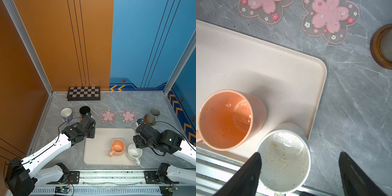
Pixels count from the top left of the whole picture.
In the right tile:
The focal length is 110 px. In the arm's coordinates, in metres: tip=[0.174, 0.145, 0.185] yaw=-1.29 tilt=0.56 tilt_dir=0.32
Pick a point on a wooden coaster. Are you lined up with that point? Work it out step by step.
Wooden coaster: pixel (375, 49)
Where the gripper would land: (299, 133)
Gap right in the image ≈ 0.187 m
Gap up in the image ≈ 0.171 m
Image right, in the arm's axes = (cos(yaw), sin(yaw)) = (cos(-1.29), sin(-1.29)) = (0.277, -0.961)
Image up, in the arm's axes = (-sin(yaw), cos(yaw)) = (0.961, 0.277)
Move = gap right × image right + gap up × image up = 0.187 × (0.277, -0.961) + 0.171 × (0.961, 0.277) = (0.216, -0.132) m
New position = tip + move = (0.174, 0.145) + (0.216, -0.132) = (0.390, 0.013) m
Distance to move = √(0.216² + (-0.132)²) = 0.253 m
Lined up (within 0.02 m)? 0.253 ≥ 0.02, so no
